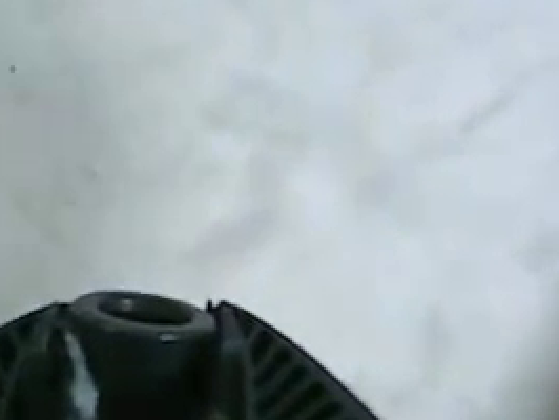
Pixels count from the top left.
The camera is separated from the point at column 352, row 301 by 6.5in.
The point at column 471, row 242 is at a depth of 6.8in.
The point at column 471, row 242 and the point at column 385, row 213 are 0.6in apart.
